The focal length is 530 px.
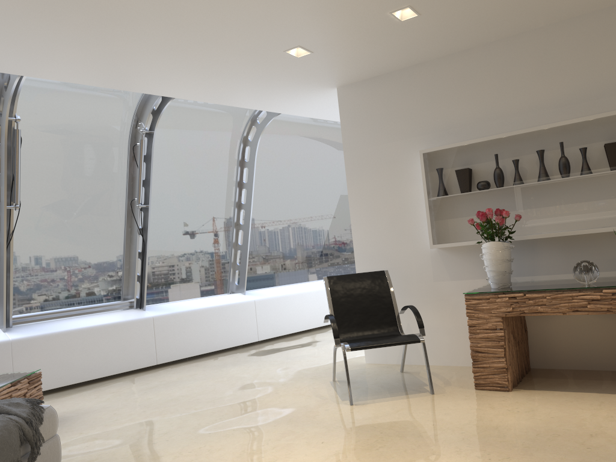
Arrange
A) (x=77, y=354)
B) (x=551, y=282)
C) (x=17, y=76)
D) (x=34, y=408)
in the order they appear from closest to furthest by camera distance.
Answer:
(x=34, y=408) < (x=551, y=282) < (x=17, y=76) < (x=77, y=354)

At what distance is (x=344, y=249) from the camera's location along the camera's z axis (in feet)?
30.8

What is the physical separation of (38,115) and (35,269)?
5.49ft

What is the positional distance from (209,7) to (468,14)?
2001 millimetres

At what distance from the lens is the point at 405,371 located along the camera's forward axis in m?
4.98

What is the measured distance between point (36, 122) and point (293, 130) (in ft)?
11.6

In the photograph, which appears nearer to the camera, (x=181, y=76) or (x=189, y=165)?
(x=181, y=76)

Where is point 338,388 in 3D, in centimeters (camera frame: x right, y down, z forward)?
(26, 136, 459)

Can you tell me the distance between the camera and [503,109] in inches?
186

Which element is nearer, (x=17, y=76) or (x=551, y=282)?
(x=551, y=282)

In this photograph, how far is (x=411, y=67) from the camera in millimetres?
5186

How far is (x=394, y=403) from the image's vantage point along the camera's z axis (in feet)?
13.1

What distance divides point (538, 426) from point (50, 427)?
294 cm

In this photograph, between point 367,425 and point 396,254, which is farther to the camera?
point 396,254

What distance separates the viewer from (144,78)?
4805 mm

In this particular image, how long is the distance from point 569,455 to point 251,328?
200 inches

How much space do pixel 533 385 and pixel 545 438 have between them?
114 centimetres

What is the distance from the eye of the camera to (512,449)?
292cm

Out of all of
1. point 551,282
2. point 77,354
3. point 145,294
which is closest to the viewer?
point 551,282

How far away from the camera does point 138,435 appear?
385 centimetres

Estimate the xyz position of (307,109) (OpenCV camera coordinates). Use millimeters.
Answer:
(-11, -1450, 6349)

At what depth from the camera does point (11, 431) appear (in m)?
2.77

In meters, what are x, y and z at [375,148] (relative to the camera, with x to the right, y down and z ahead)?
(0.68, -0.83, 5.41)
